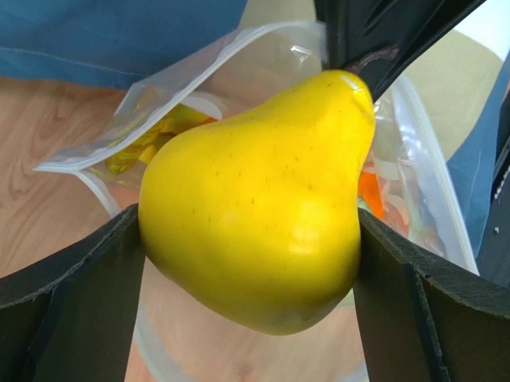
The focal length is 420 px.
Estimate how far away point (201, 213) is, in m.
0.12
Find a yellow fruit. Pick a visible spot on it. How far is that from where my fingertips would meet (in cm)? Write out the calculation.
Where the fingertips would meet: at (250, 220), depth ≈ 14.9 cm
Yellow fruit: at (255, 206), depth ≈ 11.2 cm
Ahead = object depth - fingertip depth = 11.2 - 14.9 = -3.7 cm
Right of the fingertips ≈ 0.2 cm
Down from the fingertips ≈ -0.8 cm
Distance = √(ahead² + right² + down²) = √((-3.7)² + 0.2² + (-0.8)²) = 3.8 cm
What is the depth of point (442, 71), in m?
0.28
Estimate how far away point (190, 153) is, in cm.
12.3
